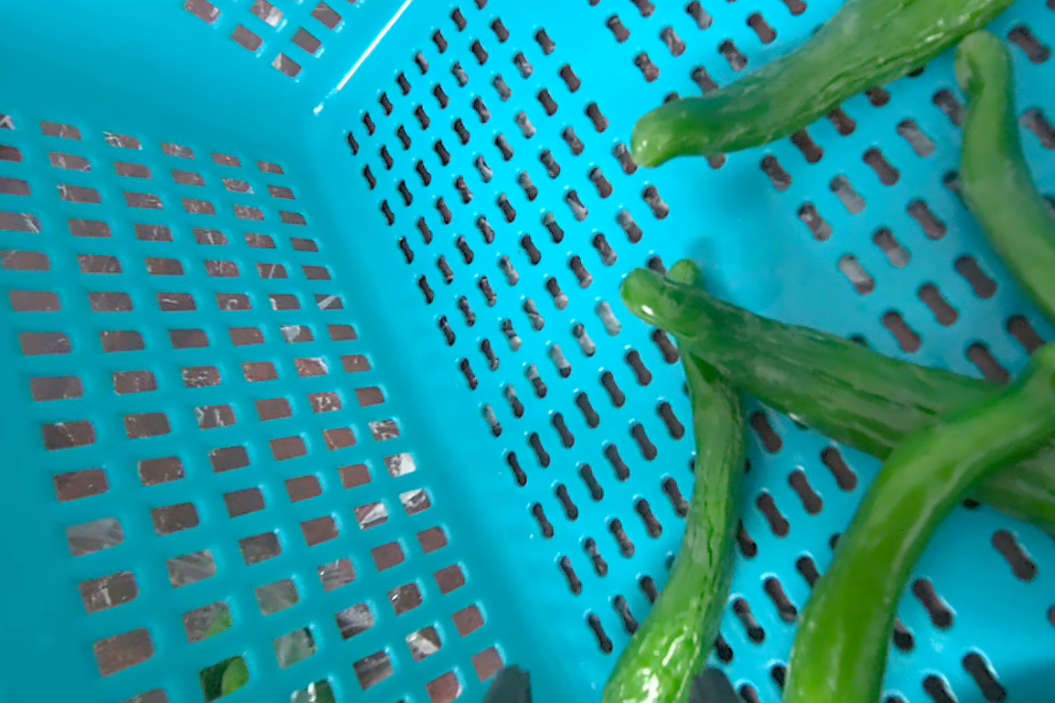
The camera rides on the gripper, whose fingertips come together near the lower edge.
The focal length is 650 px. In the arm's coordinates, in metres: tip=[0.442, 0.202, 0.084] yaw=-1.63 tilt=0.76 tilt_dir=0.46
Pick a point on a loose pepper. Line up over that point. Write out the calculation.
Loose pepper: pixel (685, 564)
Spot straight below the gripper: (702, 627)
Error right in the image ≈ -0.003 m
Error up in the image ≈ 0.012 m
Image right, in the arm's axes = (cos(yaw), sin(yaw)) = (cos(-1.63), sin(-1.63)) = (-0.059, -0.998)
Image up, in the arm's axes = (-sin(yaw), cos(yaw)) = (0.998, -0.059)
Move = error right * image right + error up * image up = -0.003 * (-0.059, -0.998) + 0.012 * (0.998, -0.059) = (0.012, 0.002) m
New position = tip + move = (0.442, 0.202) + (0.012, 0.002) = (0.454, 0.204) m
Length of the move = sqrt(0.012^2 + 0.002^2) = 0.012 m
Lined up before moving (within 0.02 m)? 0.012 < 0.02, so yes
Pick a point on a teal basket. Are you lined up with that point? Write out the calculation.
Teal basket: pixel (117, 15)
Spot straight below the gripper: (702, 627)
Error right in the image ≈ -0.153 m
Error up in the image ≈ 0.147 m
Image right, in the arm's axes = (cos(yaw), sin(yaw)) = (cos(-1.63), sin(-1.63)) = (-0.059, -0.998)
Image up, in the arm's axes = (-sin(yaw), cos(yaw)) = (0.998, -0.059)
Move = error right * image right + error up * image up = -0.153 * (-0.059, -0.998) + 0.147 * (0.998, -0.059) = (0.156, 0.144) m
New position = tip + move = (0.442, 0.202) + (0.156, 0.144) = (0.598, 0.346) m
Length of the move = sqrt(0.156^2 + 0.144^2) = 0.212 m
Lined up (within 0.02 m)? 0.212 >= 0.02, so no
